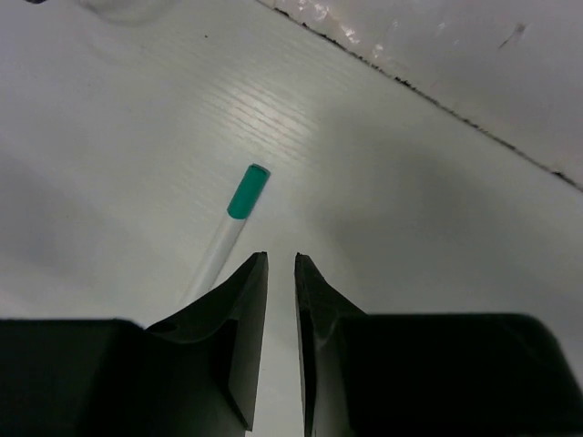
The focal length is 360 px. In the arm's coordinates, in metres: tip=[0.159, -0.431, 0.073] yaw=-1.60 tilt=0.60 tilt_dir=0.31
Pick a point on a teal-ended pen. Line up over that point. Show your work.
Teal-ended pen: pixel (248, 193)
Spot straight below the gripper: (307, 217)
Error right in the image: about -0.034 m
Error up in the image: about 0.014 m
Image right, in the arm's axes = (cos(yaw), sin(yaw)) = (cos(-1.60), sin(-1.60)) = (-0.029, -1.000)
Image up, in the arm's axes = (-sin(yaw), cos(yaw)) = (1.000, -0.029)
Move = error right * image right + error up * image up = -0.034 * (-0.029, -1.000) + 0.014 * (1.000, -0.029) = (0.015, 0.034) m
Target = tip + move = (0.159, -0.431) + (0.015, 0.034) = (0.174, -0.397) m
Length of the move = sqrt(0.015^2 + 0.034^2) = 0.037 m
Lined up to begin with (within 0.02 m)? 0.037 >= 0.02, so no
